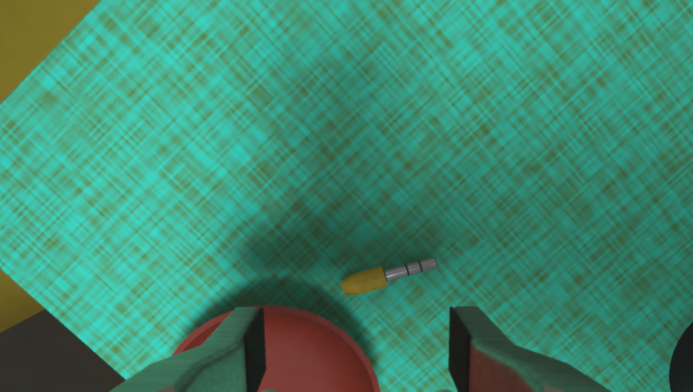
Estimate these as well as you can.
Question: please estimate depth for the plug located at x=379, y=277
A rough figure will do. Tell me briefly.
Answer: Looks like 0.19 m.

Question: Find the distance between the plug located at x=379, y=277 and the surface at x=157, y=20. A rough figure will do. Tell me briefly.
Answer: Estimated: 0.18 m.

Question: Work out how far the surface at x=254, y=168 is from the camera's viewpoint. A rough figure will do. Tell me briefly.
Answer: Roughly 0.19 m.

